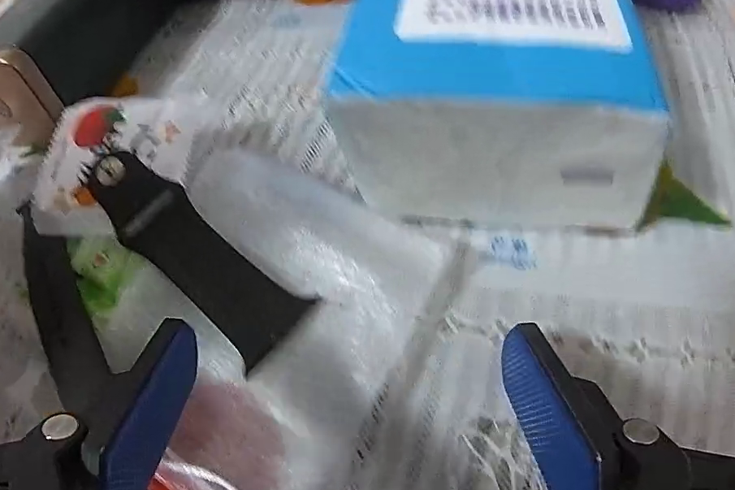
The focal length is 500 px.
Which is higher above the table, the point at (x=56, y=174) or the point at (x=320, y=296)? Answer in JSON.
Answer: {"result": "point at (x=56, y=174)"}
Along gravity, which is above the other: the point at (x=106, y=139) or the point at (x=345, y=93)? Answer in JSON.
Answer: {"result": "point at (x=345, y=93)"}
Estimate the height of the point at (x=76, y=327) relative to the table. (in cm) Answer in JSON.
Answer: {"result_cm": 2.5}
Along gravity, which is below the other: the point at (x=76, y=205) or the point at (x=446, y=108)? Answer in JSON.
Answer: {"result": "point at (x=76, y=205)"}
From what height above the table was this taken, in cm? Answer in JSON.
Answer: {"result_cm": 13.5}
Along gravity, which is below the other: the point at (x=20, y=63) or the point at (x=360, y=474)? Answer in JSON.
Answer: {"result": "point at (x=360, y=474)"}
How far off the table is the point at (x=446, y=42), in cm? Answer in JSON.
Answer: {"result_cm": 5.8}
